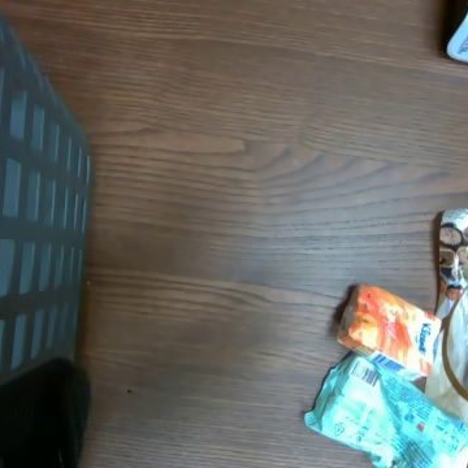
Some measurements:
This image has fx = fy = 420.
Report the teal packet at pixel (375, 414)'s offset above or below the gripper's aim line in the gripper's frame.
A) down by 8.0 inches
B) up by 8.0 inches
A)
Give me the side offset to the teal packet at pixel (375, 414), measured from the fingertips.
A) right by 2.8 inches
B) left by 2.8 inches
A)
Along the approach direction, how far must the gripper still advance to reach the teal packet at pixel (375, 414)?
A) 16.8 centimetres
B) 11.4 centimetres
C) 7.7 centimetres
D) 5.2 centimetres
A)
